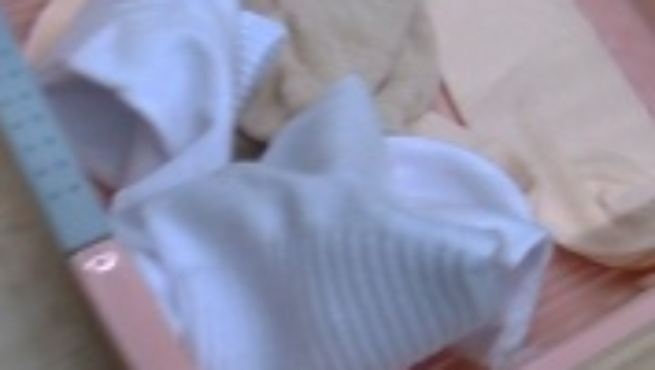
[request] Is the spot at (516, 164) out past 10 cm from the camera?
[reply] Yes.
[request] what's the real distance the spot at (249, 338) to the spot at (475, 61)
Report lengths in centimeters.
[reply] 17.5 cm.
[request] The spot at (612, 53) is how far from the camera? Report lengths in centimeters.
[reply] 35.9 cm.
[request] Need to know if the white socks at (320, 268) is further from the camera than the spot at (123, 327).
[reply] Yes.
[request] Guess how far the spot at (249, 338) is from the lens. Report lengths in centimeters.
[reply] 19.2 cm.
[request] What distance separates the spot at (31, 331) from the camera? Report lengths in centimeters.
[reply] 22.4 cm.
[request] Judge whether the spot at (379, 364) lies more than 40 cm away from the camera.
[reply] No.
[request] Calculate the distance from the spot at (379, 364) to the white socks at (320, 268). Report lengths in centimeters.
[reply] 2.8 cm.
